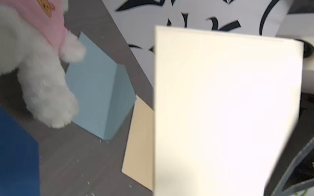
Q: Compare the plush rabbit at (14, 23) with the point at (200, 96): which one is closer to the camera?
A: point at (200, 96)
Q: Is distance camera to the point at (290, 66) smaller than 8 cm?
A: No
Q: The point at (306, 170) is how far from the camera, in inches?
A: 7.9
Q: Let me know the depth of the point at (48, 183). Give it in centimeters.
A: 38.0
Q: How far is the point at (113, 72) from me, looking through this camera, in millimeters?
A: 638
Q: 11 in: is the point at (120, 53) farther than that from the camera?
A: Yes
